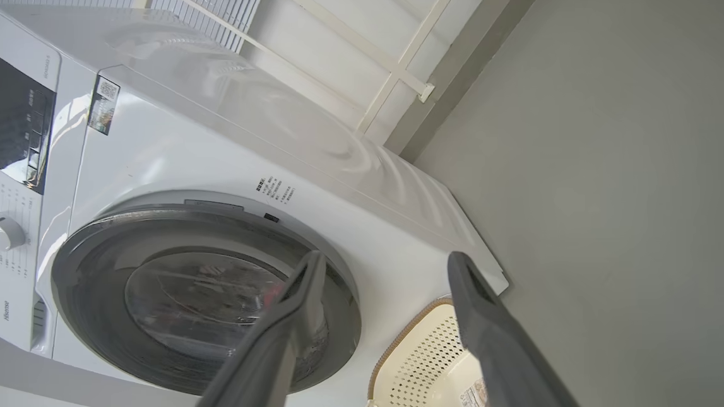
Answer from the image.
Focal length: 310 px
Determine whether pixel (637, 246) or pixel (110, 103) is closer to the camera.
Answer:
Pixel (110, 103)
Depth of pixel (606, 47) from the viewer?
Answer:
About 660 mm
How far does pixel (500, 118) lie from the point of view of this shot?
Answer:
About 901 mm
